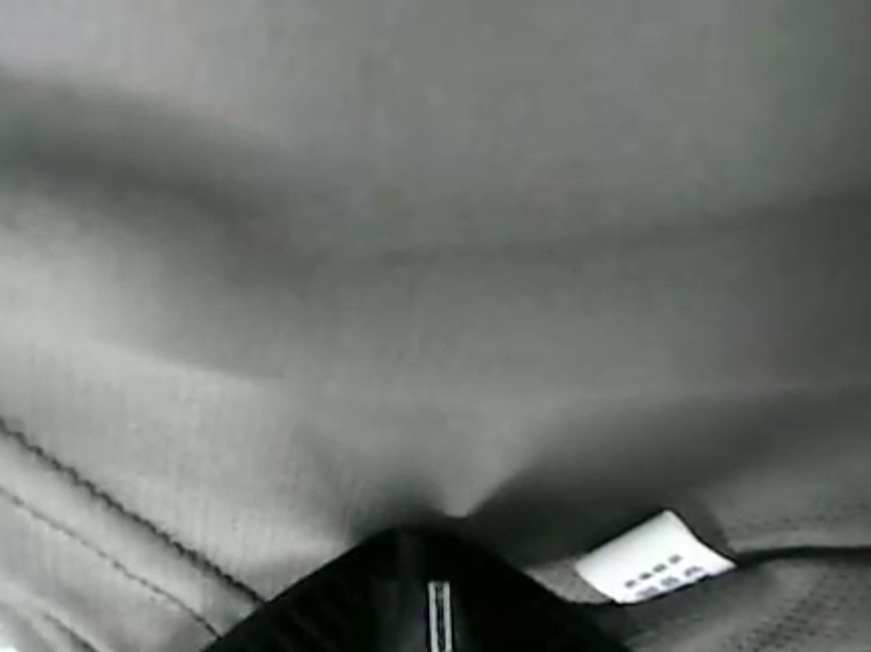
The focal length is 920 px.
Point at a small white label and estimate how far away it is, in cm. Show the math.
Pixel: (653, 561)
Endpoints: (588, 584), (701, 538)
Size in the image = sqrt((701 - 588)**2 + (584 - 538)**2) = 122 px
Physical size ~ 2.0 cm
Depth = focal length * physical size / size in the image = 920 * 2.0 / 122 = 15.1 cm
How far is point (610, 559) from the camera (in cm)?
14.6
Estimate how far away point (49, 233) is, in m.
0.110
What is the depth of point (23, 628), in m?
0.149
